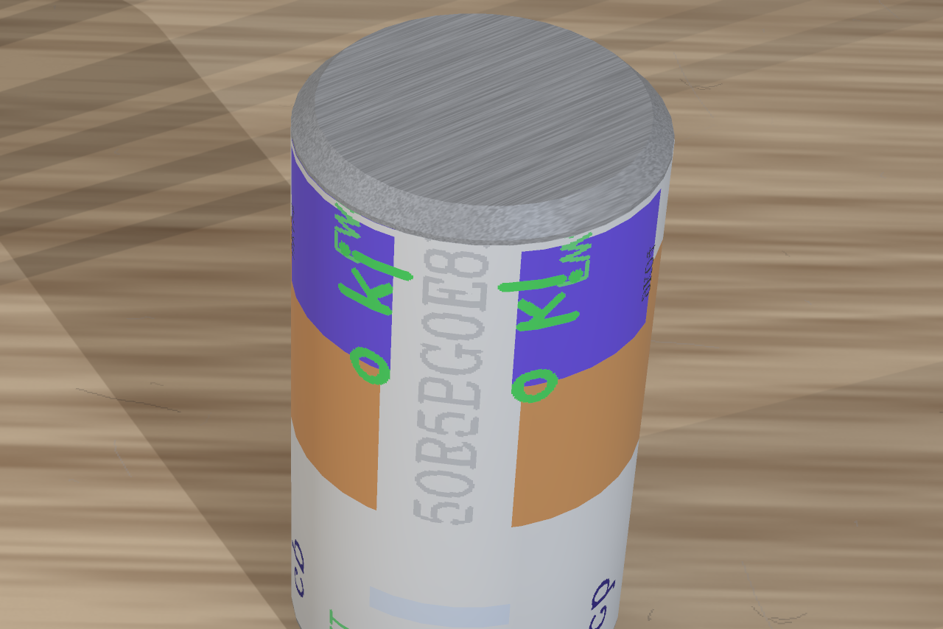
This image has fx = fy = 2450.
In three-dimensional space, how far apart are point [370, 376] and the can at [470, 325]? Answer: 2.4 centimeters
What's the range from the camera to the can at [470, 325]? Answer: 40.7 centimeters
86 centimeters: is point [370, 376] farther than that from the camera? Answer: No
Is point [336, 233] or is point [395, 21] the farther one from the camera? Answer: Point [395, 21]
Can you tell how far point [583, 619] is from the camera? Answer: 46.6 centimeters
